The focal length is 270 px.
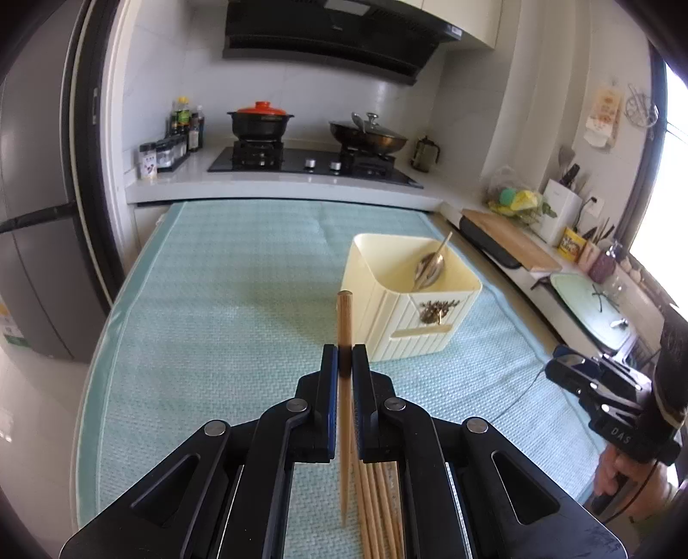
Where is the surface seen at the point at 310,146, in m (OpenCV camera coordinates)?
(-0.148, -0.654, 1.135)

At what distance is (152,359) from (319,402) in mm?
315

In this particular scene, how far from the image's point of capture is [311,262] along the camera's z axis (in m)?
0.51

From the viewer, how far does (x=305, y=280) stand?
460 mm

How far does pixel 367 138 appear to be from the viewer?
0.83 metres

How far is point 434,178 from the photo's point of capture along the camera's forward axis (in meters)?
1.13

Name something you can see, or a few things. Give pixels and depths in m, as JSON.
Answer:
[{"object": "cream utensil holder", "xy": [409, 317], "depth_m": 0.299}]

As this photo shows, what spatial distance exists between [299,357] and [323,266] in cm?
21.8

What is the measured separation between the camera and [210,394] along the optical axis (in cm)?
26.2

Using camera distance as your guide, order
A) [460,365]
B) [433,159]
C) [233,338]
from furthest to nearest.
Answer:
[433,159], [460,365], [233,338]

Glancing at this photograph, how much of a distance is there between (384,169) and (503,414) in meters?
0.92

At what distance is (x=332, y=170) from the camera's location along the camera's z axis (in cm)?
84.1

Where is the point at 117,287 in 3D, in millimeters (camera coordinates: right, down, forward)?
(-728, 11, 635)

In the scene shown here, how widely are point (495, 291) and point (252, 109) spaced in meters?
0.93

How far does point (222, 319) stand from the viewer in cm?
35.3

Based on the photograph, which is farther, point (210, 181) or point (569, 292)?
point (210, 181)

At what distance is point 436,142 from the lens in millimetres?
1145

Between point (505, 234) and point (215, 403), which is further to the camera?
point (505, 234)
